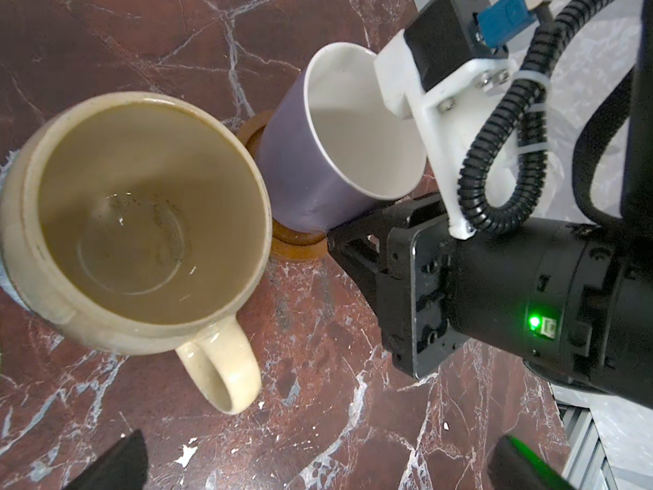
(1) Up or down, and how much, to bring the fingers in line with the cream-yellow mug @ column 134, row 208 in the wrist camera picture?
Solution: Up by 17mm.
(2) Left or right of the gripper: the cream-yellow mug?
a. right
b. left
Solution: b.
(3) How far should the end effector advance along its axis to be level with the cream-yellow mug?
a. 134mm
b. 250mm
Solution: a.
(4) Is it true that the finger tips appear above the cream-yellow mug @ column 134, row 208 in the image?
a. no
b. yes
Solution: a.
